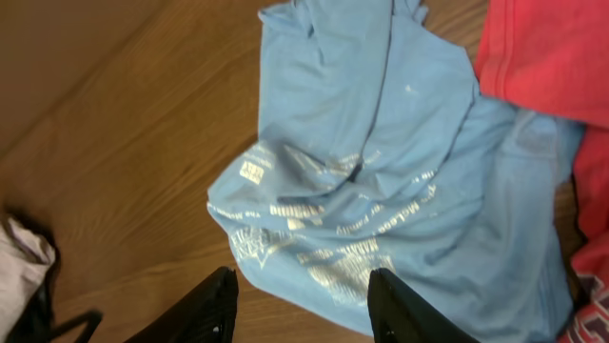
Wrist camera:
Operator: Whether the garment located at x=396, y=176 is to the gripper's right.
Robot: yep
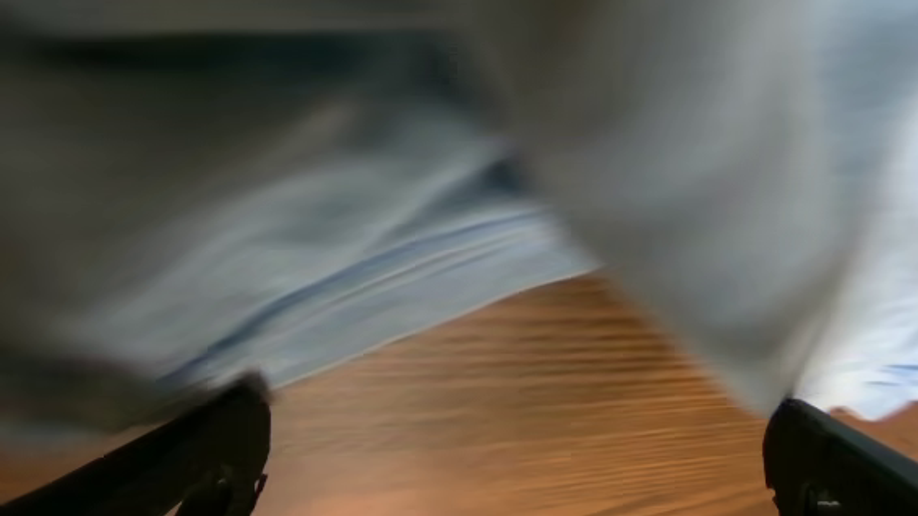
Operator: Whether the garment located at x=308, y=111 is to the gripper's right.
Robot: nope
